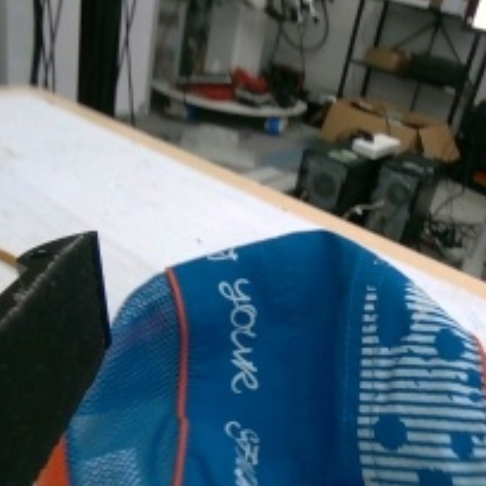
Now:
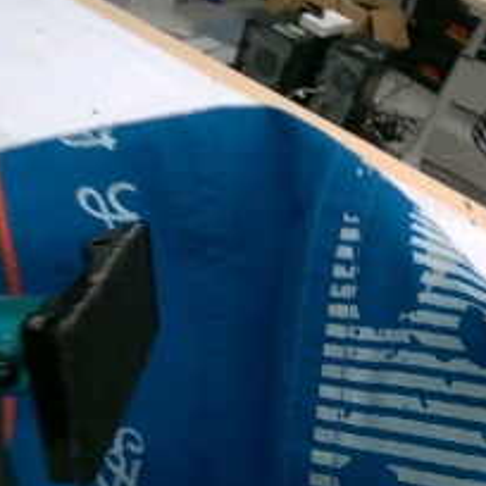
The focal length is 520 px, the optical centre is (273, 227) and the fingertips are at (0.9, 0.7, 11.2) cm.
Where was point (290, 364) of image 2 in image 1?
[343, 373]
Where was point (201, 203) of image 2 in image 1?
[286, 289]
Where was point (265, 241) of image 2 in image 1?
[326, 307]
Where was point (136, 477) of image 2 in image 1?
[257, 454]
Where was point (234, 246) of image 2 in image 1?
[306, 314]
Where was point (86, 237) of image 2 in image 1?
[224, 310]
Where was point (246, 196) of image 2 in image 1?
[312, 282]
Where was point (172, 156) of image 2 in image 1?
[269, 262]
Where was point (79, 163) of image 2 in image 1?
[218, 269]
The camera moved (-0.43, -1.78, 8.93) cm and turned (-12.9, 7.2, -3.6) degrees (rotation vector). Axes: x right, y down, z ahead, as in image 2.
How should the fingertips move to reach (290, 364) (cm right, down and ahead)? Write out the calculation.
Same point in image 1: (343, 373)
Lens distortion: small
With the camera's turn undone = (343, 373) rotated by (12.9, -7.2, 3.6) degrees = (270, 253)
Shift in y = 253 - 364 = -111 px
Pixels from centre = 253 - 227 = 26 px
Depth = (focal length × move down - pixels from centre × move ahead) / shift = (520 × (-1.78) - 26 × 8.93) / (-111) = (-925.6 - 232.18) / (-111) = -1157.78 / (-111) = 10.4 cm
Right of the camera = (x - centre x) × depth / focal length = (290 - 273) × 10.4 / 520 = 0.3 cm
Down from the camera = (y - centre y) × depth / focal length = (364 - 227) × 10.4 / 520 = 2.7 cm
Offset = (right, down, depth) - fingertips = (0.3, 2.7, 10.4) - (0.9, 0.7, 11.2) = (-0.6, 2.0, -0.8) cm
If I closed now, would that point be between the fingertips? maybe
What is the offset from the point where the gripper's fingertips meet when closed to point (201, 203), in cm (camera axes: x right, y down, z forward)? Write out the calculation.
Same point in image 1: (286, 289)
Lens distortion: small
With the camera's turn undone = (286, 289) rotated by (12.9, -7.2, 3.6) degrees = (220, 170)
Shift in y = 170 - 203 = -33 px
Pixels from centre = 170 - 227 = -57 px
Depth = (focal length × move down - pixels from centre × move ahead) / shift = (520 × (-1.78) - (-57) × 8.93) / (-33) = (-925.6 - (-509.01)) / (-33) = -416.59 / (-33) = 12.6 cm
Right of the camera = (x - centre x) × depth / focal length = (201 - 273) × 12.6 / 520 = -1.7 cm
Down from the camera = (y - centre y) × depth / focal length = (203 - 227) × 12.6 / 520 = -0.6 cm
Offset = (right, down, depth) - fingertips = (-1.7, -0.6, 12.6) - (0.9, 0.7, 11.2) = (-2.6, -1.3, 1.4) cm
If I closed now, would that point be between the fingertips? no
